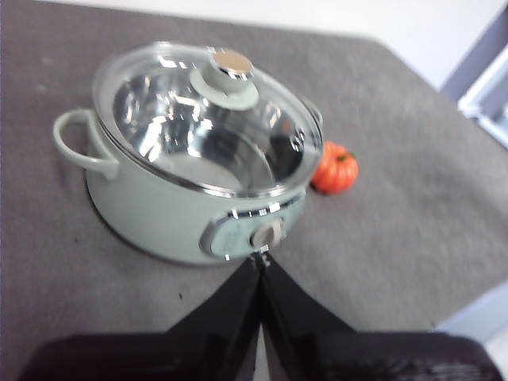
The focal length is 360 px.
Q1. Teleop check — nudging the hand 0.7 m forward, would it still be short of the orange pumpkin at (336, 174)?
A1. No

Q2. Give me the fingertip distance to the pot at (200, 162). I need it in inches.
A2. 15.1 in

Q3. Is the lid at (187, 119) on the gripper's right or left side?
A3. Left

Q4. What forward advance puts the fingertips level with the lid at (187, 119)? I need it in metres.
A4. 0.361 m

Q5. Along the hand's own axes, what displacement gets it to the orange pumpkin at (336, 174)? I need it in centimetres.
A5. Right: 11.3 cm, down: 9.1 cm, forward: 39.2 cm

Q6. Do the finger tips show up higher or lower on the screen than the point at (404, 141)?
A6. Lower

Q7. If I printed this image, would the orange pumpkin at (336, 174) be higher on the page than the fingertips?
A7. Yes

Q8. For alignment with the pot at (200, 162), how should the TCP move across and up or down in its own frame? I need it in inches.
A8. Left: 3.3 in, down: 2.6 in

